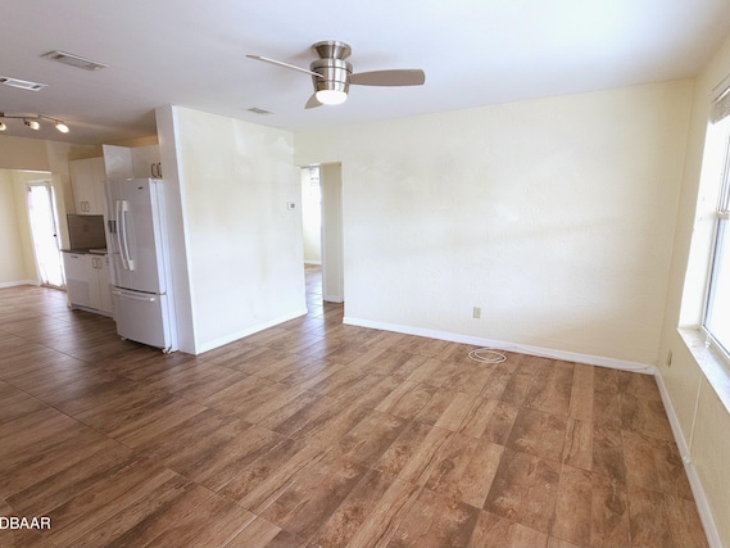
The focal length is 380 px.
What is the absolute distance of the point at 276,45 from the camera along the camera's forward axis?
2.26m

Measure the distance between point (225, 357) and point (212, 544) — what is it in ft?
7.77

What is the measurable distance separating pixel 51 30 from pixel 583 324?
4545 millimetres

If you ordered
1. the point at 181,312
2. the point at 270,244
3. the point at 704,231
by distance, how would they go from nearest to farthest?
the point at 704,231
the point at 181,312
the point at 270,244

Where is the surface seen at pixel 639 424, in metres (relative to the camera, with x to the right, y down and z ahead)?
(1.92, 1.05, 2.68)

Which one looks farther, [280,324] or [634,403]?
[280,324]

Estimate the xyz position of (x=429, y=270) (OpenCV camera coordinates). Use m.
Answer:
(0.74, -0.05, 4.40)

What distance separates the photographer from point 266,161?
4.69m

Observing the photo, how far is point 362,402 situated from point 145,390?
189 cm

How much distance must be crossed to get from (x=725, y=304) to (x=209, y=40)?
3426mm

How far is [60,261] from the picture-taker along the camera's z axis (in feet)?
23.3

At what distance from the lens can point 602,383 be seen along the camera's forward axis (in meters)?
3.31

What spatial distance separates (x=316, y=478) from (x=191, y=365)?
7.14 feet

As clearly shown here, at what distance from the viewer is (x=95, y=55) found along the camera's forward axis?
7.80ft

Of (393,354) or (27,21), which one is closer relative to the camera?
(27,21)

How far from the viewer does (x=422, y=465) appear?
7.51ft

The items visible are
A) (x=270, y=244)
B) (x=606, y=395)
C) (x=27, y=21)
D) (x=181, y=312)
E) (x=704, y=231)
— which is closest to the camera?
(x=27, y=21)

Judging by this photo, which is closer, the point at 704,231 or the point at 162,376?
the point at 704,231

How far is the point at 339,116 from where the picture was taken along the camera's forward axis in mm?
4105

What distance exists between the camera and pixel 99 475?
2.19 meters

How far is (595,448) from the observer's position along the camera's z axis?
2.42 m

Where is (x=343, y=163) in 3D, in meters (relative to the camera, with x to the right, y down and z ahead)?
(-0.28, -1.38, 4.70)

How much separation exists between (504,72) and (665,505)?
2.88 m
